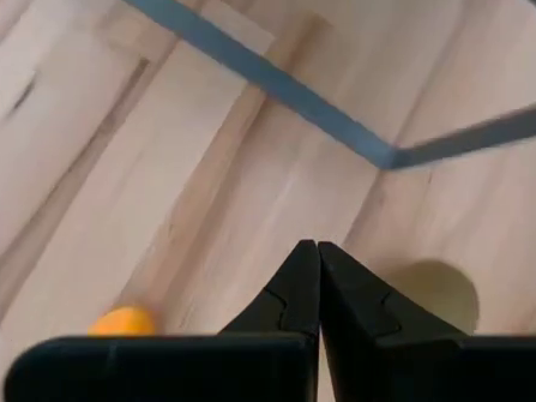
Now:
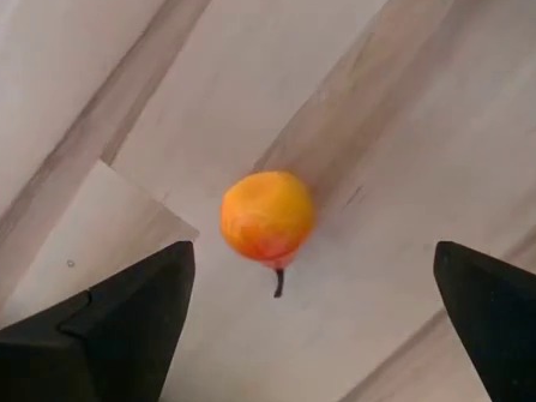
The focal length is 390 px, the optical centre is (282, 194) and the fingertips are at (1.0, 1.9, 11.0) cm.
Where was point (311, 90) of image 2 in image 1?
[145, 248]
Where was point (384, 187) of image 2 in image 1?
[205, 304]
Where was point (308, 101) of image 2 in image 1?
[144, 254]
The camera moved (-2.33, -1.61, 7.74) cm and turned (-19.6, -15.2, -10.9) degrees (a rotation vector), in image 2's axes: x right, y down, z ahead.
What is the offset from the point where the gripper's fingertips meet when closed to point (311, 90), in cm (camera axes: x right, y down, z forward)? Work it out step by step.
In image 1: (145, 248)
Lens distortion: small
With the camera's turn undone = (145, 248) rotated by (19.6, 15.2, 10.9) degrees = (258, 97)
Shift in x = 258 - 311 = -53 px
Pixels from centre = 258 - 282 = -24 px
Depth = (focal length * move right - pixels from centre * move ahead) / shift = (390 * (-2.33) - (-24) * 7.74) / (-53) = (-908.7 - (-185.76)) / (-53) = -722.94 / (-53) = 13.6 cm
Right of the camera = (x - centre x) * depth / focal length = (311 - 282) * 13.6 / 390 = 1.0 cm
Down from the camera = (y - centre y) * depth / focal length = (90 - 194) * 13.6 / 390 = -3.6 cm
From the fingertips = (right, down, depth) - fingertips = (1.0, -3.6, 13.6) - (1.0, 1.9, 11.0) = (0.0, -5.5, 2.6) cm
Between the fingers? no
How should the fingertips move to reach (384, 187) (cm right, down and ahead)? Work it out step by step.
In image 1: (205, 304)
Lens distortion: small
With the camera's turn undone = (205, 304) rotated by (19.6, 15.2, 10.9) degrees = (305, 161)
Shift in x = 305 - 384 = -79 px
Pixels from centre = 305 - 282 = 23 px
Depth = (focal length * move right - pixels from centre * move ahead) / shift = (390 * (-2.33) - 23 * 7.74) / (-79) = (-908.7 - 178.02) / (-79) = -1086.72 / (-79) = 13.8 cm
Right of the camera = (x - centre x) * depth / focal length = (384 - 282) * 13.8 / 390 = 3.6 cm
Down from the camera = (y - centre y) * depth / focal length = (187 - 194) * 13.8 / 390 = -0.2 cm
From the fingertips = (right, down, depth) - fingertips = (3.6, -0.2, 13.8) - (1.0, 1.9, 11.0) = (2.6, -2.1, 2.8) cm
Between the fingers? no
